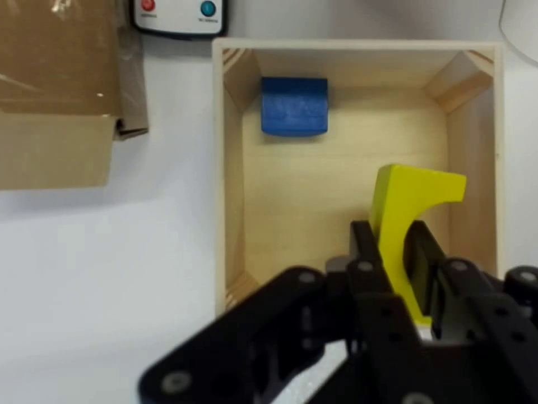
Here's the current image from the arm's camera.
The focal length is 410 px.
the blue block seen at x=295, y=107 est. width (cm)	3.6
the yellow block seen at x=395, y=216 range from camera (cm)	16.0
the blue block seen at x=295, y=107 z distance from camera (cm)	22.1
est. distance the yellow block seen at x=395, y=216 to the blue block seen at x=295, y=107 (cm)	9.3
